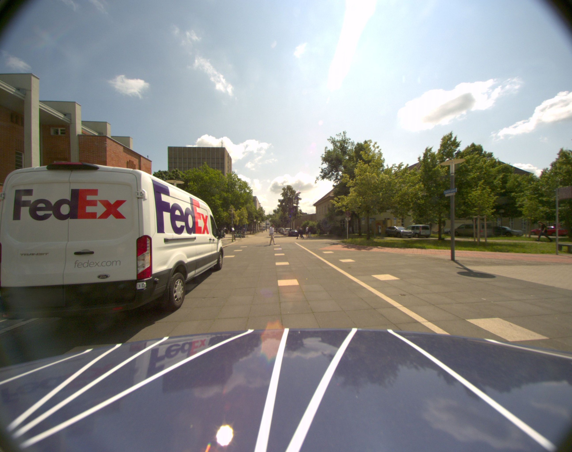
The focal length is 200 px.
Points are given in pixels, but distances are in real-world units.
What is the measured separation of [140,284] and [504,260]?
1279 cm

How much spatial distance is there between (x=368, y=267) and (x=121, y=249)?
735cm

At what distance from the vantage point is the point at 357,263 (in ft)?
27.8

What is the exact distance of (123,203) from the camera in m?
2.89

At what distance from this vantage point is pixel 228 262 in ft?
32.7

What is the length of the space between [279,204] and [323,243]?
22119mm

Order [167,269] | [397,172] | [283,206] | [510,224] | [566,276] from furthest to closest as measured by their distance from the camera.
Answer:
[510,224]
[283,206]
[397,172]
[566,276]
[167,269]

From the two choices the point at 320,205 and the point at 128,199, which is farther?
the point at 320,205

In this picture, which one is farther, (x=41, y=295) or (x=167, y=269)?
(x=167, y=269)

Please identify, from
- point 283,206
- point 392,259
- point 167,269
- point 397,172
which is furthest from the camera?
point 283,206

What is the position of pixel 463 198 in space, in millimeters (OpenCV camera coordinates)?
(14133, -2349, 16116)

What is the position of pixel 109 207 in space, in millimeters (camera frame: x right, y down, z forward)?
(-2527, -292, 2851)

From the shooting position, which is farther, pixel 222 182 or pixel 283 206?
pixel 222 182

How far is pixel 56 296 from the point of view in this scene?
8.63ft

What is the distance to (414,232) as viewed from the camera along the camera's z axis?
90.1 ft

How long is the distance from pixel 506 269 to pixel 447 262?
1.66m

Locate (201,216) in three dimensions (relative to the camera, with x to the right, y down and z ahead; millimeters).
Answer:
(-2494, -341, 5819)

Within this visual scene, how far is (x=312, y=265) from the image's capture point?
27.5 feet

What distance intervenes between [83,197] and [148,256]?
3.75 feet

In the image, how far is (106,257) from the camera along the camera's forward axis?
2.77 meters

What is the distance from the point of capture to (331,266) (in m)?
8.17

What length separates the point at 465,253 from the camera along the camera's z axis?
419 inches

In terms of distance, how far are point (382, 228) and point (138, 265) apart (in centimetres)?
3766
